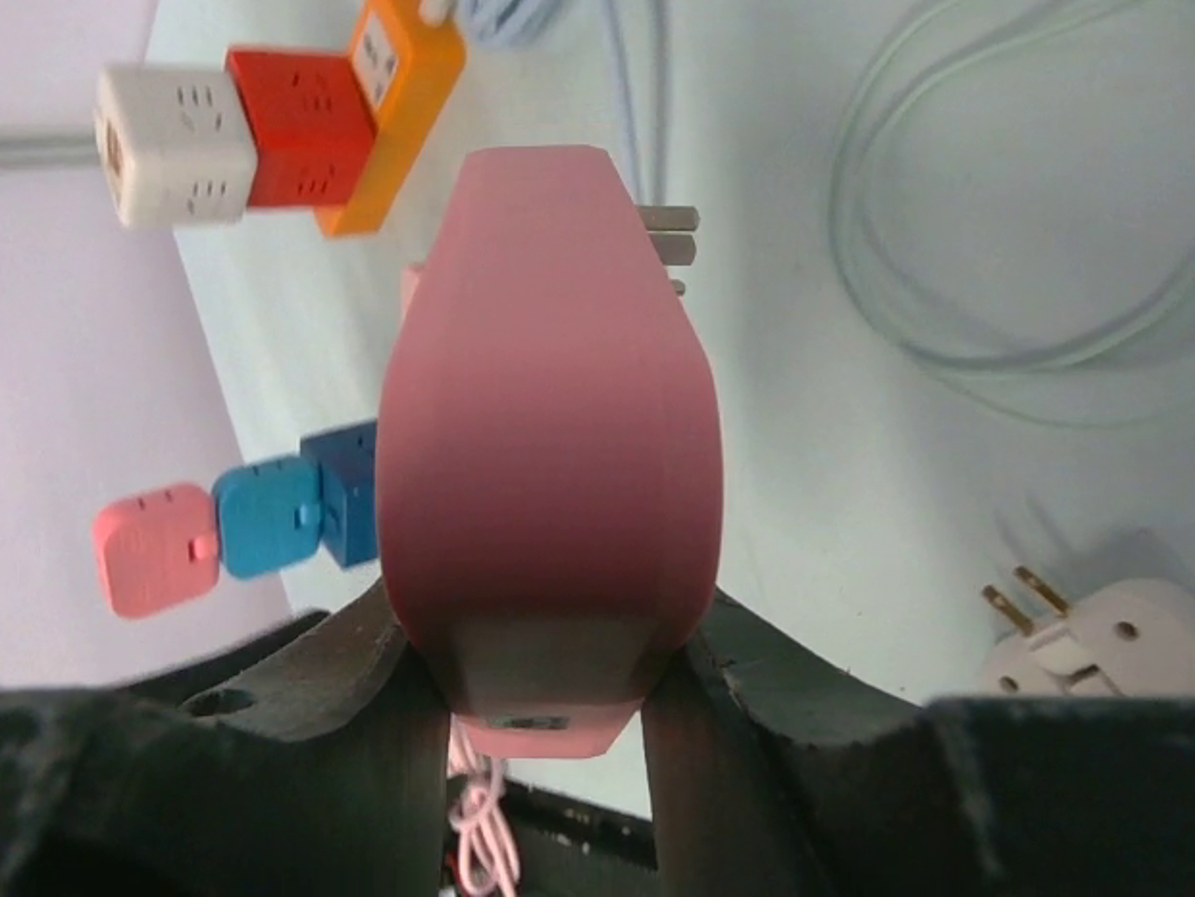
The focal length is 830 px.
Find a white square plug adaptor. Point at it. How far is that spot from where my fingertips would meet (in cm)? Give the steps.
Where the fingertips would meet: pixel (548, 534), depth ~ 14.9 cm
White square plug adaptor: pixel (174, 126), depth ~ 36.6 cm
Ahead = object depth - fingertip depth = 36.6 - 14.9 = 21.7 cm
Right of the fingertips ~ -16.7 cm
Down from the fingertips ~ -15.6 cm
Straight-line distance = sqrt(ahead**2 + right**2 + down**2) = sqrt(21.7**2 + (-16.7)**2 + (-15.6)**2) = 31.5 cm
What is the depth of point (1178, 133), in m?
0.191
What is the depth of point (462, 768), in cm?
57.1
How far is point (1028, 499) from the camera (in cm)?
24.0
